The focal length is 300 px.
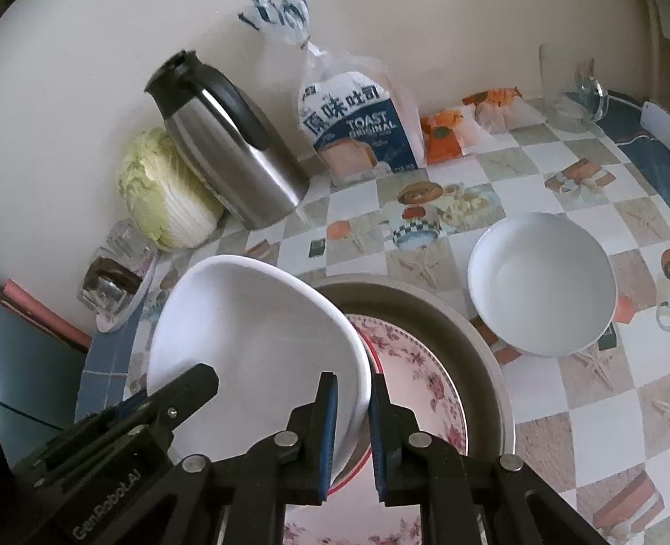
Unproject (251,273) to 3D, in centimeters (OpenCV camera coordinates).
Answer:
(-3.8, 0.0, 13.3)

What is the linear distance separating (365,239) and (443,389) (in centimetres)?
19.8

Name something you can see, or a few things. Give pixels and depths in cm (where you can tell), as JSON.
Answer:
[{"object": "bench", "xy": [635, 397]}, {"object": "metal basin", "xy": [479, 343], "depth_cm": 16.1}, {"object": "floral plate", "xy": [411, 373], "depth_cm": 18.7}]

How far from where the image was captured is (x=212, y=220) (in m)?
0.459

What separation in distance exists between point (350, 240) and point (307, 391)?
0.710 ft

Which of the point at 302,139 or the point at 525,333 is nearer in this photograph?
the point at 525,333

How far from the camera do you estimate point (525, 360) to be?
7.43 inches

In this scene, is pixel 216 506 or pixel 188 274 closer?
pixel 216 506

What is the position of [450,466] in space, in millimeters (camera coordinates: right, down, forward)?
(29, 48, 60)

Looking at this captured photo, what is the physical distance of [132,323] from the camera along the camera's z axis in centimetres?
47.4

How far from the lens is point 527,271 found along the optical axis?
0.199 meters

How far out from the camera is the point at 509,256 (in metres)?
0.207

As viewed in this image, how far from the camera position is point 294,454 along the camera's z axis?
0.227 feet

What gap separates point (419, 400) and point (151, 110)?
591 mm

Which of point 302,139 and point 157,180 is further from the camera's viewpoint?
point 302,139

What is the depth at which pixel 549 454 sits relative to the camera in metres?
0.141

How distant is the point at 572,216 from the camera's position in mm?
229

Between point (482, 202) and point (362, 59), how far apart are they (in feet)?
0.689
